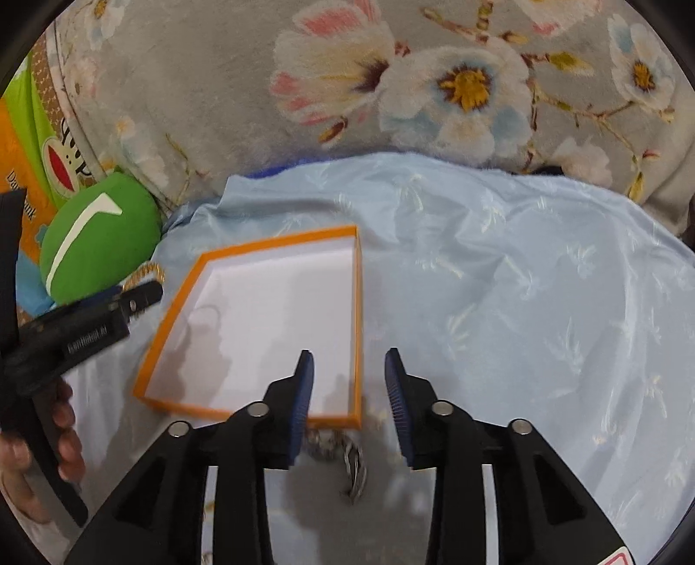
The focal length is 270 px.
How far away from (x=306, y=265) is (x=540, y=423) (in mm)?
271

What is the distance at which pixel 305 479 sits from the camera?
0.144 meters

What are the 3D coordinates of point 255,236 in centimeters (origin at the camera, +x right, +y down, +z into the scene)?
(-13.0, -7.7, 35.3)

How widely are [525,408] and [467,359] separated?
60 millimetres

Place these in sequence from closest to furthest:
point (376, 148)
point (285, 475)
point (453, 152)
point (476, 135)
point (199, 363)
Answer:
point (285, 475), point (199, 363), point (476, 135), point (453, 152), point (376, 148)

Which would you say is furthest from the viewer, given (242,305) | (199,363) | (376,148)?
(376,148)

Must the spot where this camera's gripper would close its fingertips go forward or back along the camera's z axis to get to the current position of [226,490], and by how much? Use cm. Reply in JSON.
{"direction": "back", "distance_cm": 8.6}

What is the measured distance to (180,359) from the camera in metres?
0.232

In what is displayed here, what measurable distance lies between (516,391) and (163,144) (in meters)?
0.609

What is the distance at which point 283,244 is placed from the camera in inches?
12.10

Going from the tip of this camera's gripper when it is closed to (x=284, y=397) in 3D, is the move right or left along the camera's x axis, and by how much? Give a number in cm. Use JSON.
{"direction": "left", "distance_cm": 2.3}

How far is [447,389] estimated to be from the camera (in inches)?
6.79

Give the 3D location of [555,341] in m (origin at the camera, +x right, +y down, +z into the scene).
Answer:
(0.169, 0.040, 0.171)

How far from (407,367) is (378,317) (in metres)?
0.055

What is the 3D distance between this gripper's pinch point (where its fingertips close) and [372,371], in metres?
0.072

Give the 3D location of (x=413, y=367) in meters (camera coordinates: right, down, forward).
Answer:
(0.048, 0.056, 0.191)

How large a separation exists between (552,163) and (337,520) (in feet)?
1.634

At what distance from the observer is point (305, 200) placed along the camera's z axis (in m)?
0.325

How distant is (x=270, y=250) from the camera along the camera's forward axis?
31.2 cm

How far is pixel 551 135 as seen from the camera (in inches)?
10.05

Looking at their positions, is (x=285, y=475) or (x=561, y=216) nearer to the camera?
(x=285, y=475)

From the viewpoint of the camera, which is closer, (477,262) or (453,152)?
(477,262)

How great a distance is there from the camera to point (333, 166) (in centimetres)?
35.0

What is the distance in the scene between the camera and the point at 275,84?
10.85 inches

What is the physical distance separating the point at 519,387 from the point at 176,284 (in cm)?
40.8

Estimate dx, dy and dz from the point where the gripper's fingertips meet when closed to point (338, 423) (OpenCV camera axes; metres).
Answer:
(-0.008, 0.043, 0.022)

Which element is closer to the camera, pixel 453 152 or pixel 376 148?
pixel 453 152
